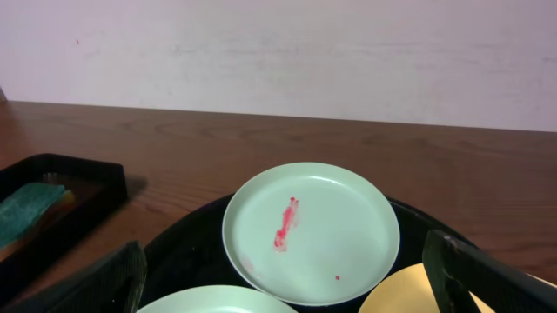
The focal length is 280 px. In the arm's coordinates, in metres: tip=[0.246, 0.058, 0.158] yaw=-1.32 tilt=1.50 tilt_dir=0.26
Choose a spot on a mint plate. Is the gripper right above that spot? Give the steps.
Mint plate: pixel (312, 229)
Where the gripper would land: below the image
Error right in the image ≈ 0.032 m
Error up in the image ≈ 0.170 m
Image right, in the arm's axes = (cos(yaw), sin(yaw)) = (cos(-1.32), sin(-1.32)) = (0.248, -0.969)
Image up, in the arm's axes = (-sin(yaw), cos(yaw)) = (0.969, 0.248)
Move = error right × image right + error up × image up = 0.032 × (0.248, -0.969) + 0.170 × (0.969, 0.248) = (0.173, 0.011) m
New position = tip + move = (0.246, 0.058) + (0.173, 0.011) = (0.419, 0.069) m
Length of the move = √(0.173² + 0.011²) = 0.173 m
Lined up (within 0.02 m)? 0.173 ≥ 0.02, so no
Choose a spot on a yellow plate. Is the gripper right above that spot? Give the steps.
Yellow plate: pixel (409, 296)
Where the gripper would land: below the image
Error right in the image ≈ 0.108 m
Error up in the image ≈ 0.089 m
Image right, in the arm's axes = (cos(yaw), sin(yaw)) = (cos(-1.32), sin(-1.32)) = (0.248, -0.969)
Image up, in the arm's axes = (-sin(yaw), cos(yaw)) = (0.969, 0.248)
Move = error right × image right + error up × image up = 0.108 × (0.248, -0.969) + 0.089 × (0.969, 0.248) = (0.113, -0.083) m
New position = tip + move = (0.246, 0.058) + (0.113, -0.083) = (0.359, -0.025) m
Length of the move = √(0.113² + (-0.083)²) = 0.140 m
Lined up (within 0.02 m)? 0.140 ≥ 0.02, so no
